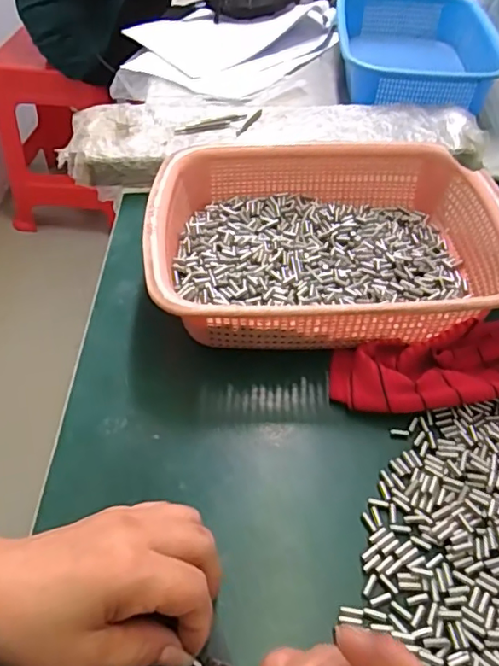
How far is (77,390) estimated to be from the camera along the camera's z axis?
1.384ft

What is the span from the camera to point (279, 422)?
1.380 feet

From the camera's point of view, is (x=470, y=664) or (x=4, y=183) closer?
(x=470, y=664)

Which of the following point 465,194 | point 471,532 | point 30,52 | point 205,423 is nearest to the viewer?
point 471,532

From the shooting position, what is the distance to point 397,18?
83.0 cm

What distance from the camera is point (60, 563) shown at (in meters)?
0.277

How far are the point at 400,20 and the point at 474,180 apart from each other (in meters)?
0.496

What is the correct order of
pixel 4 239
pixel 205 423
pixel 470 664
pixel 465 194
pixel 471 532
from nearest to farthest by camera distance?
pixel 470 664, pixel 471 532, pixel 205 423, pixel 465 194, pixel 4 239

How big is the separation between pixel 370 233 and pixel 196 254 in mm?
166

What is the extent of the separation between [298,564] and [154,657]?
3.77 inches

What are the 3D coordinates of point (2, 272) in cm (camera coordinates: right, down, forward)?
(-73.2, -18.0, 164.4)

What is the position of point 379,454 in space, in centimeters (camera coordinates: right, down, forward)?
(9.2, 8.5, 39.1)

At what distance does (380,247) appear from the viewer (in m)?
0.494

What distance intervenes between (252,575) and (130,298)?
25.0 cm

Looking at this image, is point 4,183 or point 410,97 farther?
point 4,183

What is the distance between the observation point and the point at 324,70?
774mm

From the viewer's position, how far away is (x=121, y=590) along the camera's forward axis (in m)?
0.268

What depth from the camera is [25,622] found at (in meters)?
0.263

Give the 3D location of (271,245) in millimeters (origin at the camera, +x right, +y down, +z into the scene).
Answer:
(20, -78, 483)

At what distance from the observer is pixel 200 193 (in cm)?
52.6

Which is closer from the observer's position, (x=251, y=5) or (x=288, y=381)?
(x=288, y=381)

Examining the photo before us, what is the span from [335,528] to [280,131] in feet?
1.404

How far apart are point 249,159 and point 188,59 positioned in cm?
51.6
